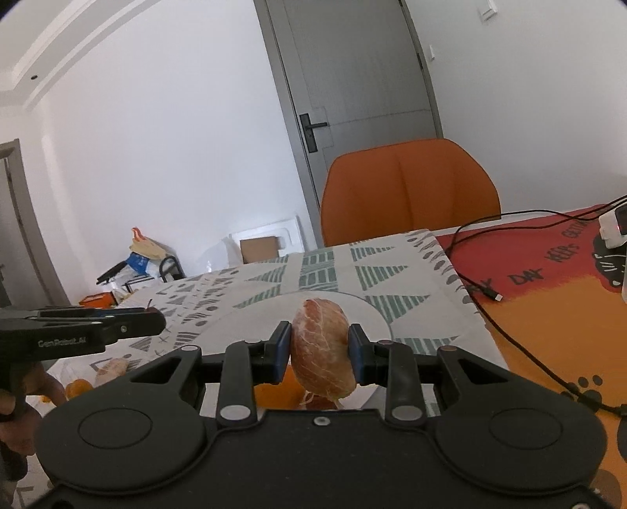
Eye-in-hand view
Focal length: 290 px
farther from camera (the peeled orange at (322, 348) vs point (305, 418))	the peeled orange at (322, 348)
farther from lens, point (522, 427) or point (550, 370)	point (550, 370)
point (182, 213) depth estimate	1798 mm
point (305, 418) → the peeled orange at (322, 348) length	61 mm
